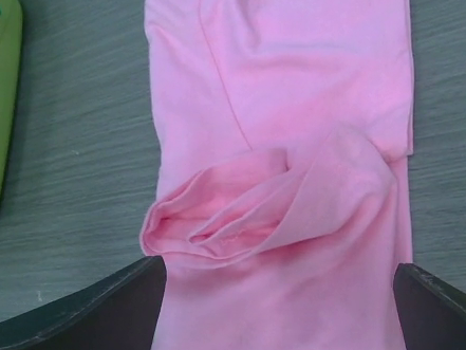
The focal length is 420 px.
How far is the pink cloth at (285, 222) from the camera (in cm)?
28.8
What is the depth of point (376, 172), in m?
0.262
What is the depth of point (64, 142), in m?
0.419
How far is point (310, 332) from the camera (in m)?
0.267
